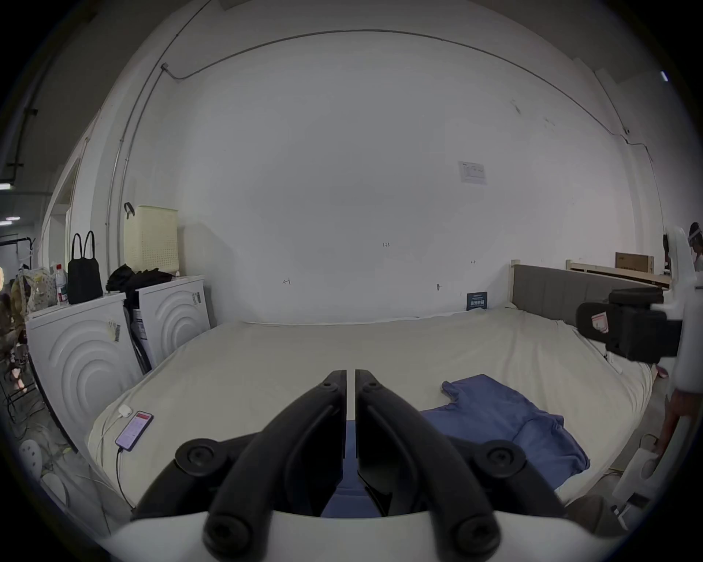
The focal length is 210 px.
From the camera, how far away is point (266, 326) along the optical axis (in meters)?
1.170

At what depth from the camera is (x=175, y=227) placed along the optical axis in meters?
1.133

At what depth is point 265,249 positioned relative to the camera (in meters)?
1.289

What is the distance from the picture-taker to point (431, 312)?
1.323m

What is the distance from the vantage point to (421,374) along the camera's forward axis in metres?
0.633

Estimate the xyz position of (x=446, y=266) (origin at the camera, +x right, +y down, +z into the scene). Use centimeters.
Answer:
(62.3, -10.1, 128.4)

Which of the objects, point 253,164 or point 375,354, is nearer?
point 375,354

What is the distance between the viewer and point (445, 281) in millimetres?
1297

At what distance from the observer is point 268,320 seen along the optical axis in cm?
135.2

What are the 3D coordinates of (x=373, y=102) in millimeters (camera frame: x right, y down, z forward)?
(154, -1292, 1132)

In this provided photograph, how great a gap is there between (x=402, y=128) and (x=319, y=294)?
128.3 cm

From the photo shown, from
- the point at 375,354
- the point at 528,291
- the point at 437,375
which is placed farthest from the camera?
the point at 528,291

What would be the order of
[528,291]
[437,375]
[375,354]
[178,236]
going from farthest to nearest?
[178,236] > [528,291] > [375,354] > [437,375]

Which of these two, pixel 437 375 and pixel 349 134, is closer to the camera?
pixel 437 375

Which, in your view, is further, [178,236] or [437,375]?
[178,236]

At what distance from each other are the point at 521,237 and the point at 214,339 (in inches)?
85.47

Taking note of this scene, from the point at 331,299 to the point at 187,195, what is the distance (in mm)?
1461

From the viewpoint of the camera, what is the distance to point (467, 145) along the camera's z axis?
116.0cm

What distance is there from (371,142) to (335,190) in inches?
16.63

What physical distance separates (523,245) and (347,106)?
1.672 meters

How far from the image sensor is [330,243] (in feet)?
4.188

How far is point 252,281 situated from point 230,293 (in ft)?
0.689

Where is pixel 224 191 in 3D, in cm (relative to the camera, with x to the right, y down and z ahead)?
(-92.4, -66.1, 124.1)
